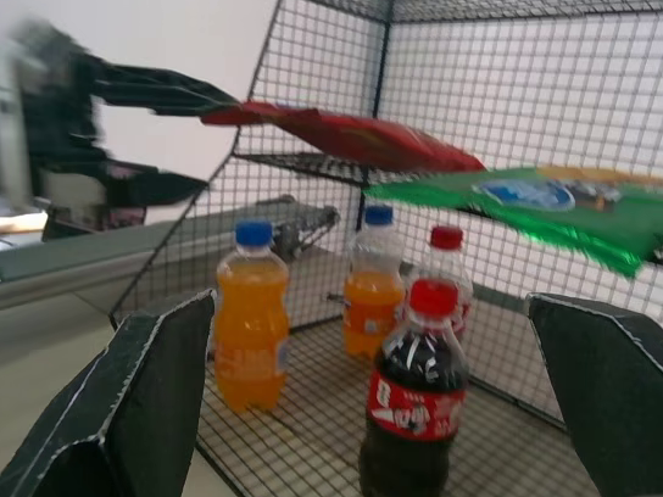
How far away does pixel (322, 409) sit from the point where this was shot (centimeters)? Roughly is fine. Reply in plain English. Pixel (322, 409) is at a depth of 42 cm.
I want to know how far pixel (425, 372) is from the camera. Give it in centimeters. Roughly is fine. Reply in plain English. Measured from the camera, pixel (425, 372) is 29 cm away.
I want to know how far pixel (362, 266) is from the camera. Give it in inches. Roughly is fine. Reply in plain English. Looking through the camera, pixel (362, 266) is about 19 in away.
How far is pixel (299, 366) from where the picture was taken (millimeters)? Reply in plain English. In this image, the depth of pixel (299, 366) is roughly 474 mm.
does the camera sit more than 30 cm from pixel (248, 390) Yes.
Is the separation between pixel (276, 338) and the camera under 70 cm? Yes.
